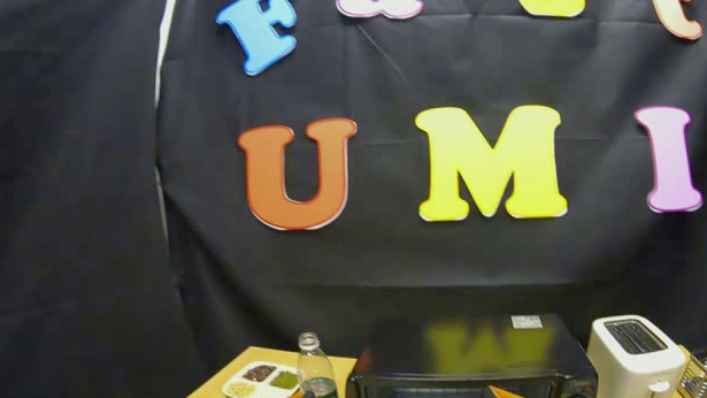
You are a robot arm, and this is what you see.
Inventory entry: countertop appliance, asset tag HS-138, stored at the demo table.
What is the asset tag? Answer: The asset tag is HS-138.
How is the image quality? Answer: Slightly soft, evenly lit
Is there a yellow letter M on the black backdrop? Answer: Yes, a yellow M is on the black backdrop.
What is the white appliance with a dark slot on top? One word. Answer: Toaster
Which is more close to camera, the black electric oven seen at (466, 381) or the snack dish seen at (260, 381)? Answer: That's the black electric oven.
